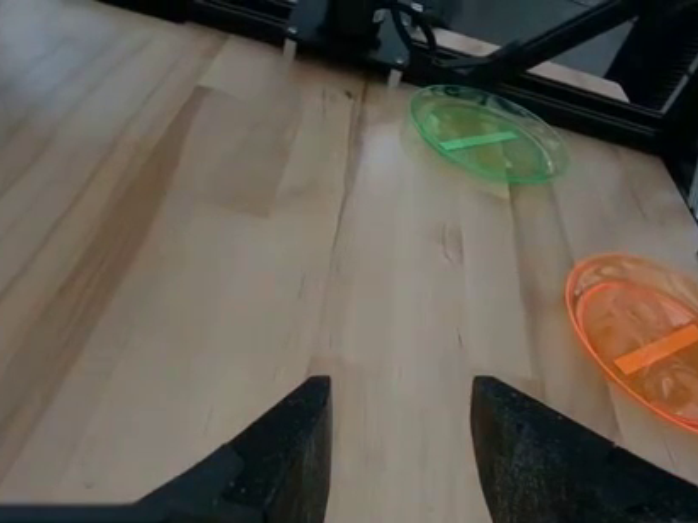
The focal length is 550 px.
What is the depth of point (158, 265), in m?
0.32
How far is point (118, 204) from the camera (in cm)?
34.2
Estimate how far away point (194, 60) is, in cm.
48.6
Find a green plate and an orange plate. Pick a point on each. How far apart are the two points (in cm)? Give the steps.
Green plate: pixel (479, 128), depth ≈ 53.1 cm
Orange plate: pixel (683, 354), depth ≈ 37.9 cm
Difference in the image plane ≈ 23.4 cm
Depth difference = 53.1 − 37.9 = 15.2 cm
Distance = √(difference in the image plane² + depth difference²) = √(23.4² + 15.2²) = 27.9 cm
